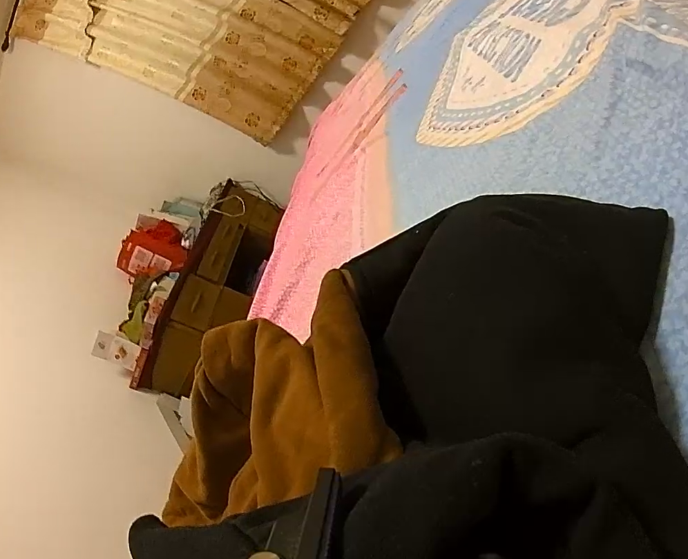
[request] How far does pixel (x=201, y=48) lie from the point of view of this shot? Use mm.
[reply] 1782 mm
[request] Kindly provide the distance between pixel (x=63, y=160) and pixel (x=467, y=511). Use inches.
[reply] 115.3 in
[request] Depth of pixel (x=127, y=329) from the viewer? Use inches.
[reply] 71.8 in
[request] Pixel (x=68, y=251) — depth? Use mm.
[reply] 2048 mm
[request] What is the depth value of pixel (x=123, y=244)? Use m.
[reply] 2.084 m
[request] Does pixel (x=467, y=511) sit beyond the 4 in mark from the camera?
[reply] No
